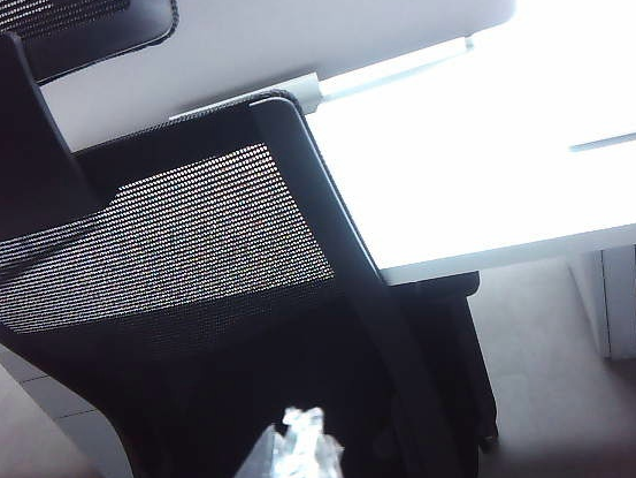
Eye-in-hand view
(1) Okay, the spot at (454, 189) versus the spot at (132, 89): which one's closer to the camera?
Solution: the spot at (454, 189)
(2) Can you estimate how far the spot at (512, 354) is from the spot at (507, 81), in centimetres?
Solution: 77.5cm
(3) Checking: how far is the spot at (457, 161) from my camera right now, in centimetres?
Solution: 69.0cm
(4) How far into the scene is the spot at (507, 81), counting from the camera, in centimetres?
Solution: 85.5cm
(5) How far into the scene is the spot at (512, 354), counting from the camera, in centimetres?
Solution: 135.5cm
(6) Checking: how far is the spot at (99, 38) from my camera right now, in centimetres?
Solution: 37.9cm
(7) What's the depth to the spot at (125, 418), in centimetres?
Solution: 69.0cm
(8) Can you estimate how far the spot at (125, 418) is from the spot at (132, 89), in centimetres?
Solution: 82.4cm
